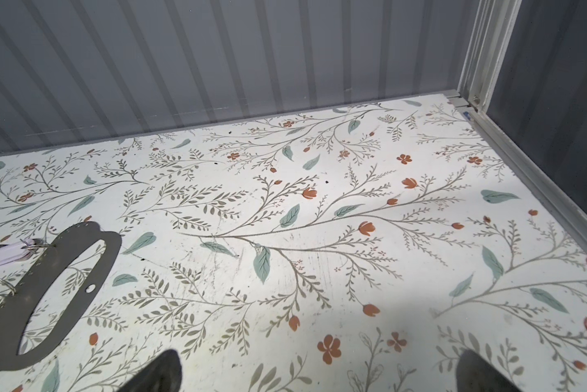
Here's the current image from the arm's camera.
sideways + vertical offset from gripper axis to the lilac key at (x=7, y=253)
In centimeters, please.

31.5 cm to the left and 7.2 cm down

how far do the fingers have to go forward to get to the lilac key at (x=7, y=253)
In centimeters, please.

approx. 16.2 cm

